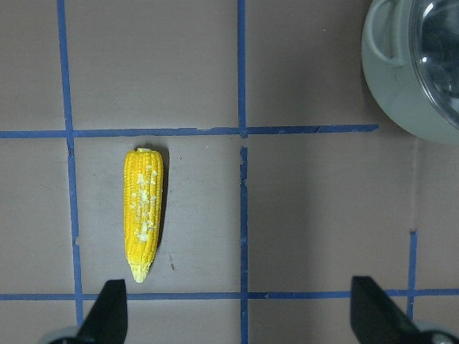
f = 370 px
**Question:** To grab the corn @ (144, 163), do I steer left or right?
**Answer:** Left.

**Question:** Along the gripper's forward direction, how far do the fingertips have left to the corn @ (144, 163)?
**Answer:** 12.4 inches.

